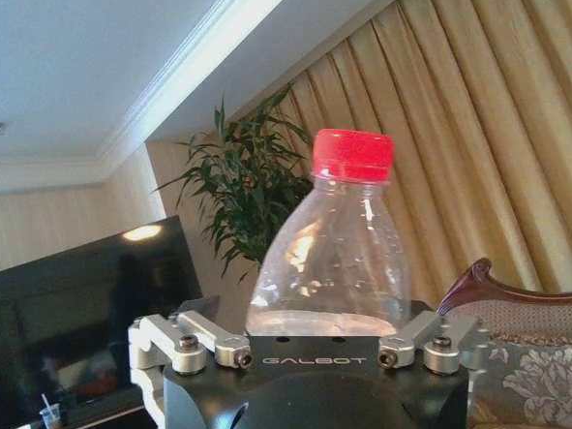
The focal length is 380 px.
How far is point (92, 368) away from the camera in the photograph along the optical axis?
2.281m

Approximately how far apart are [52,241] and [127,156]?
2.957 feet

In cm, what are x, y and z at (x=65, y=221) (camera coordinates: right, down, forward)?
(-179.4, 5.5, 304.3)

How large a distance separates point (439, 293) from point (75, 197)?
288.3 cm

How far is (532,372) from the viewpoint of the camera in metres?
1.211

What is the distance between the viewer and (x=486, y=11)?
1.867 m

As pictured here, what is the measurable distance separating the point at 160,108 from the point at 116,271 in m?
1.095

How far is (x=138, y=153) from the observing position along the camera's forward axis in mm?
2801

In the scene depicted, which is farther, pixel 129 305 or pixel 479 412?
pixel 129 305

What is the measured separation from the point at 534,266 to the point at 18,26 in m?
2.630

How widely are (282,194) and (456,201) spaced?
0.960 m

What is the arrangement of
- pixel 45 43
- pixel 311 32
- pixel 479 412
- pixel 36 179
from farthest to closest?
pixel 36 179 > pixel 311 32 > pixel 45 43 > pixel 479 412

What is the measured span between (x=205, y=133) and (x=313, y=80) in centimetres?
94.6

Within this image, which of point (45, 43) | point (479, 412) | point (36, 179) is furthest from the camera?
point (36, 179)

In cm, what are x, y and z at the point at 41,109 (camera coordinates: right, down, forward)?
(-148.7, -63.6, 226.9)

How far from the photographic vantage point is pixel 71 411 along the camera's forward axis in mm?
2230

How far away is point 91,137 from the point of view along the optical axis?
2.896 metres

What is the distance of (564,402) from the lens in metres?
1.139

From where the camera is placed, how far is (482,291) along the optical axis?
5.067 ft

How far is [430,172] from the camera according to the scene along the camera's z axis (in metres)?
2.161

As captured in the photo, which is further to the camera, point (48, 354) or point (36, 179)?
point (36, 179)

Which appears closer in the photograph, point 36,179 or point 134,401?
point 134,401

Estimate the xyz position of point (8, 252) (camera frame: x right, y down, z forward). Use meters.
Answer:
(-2.044, 0.278, 2.741)
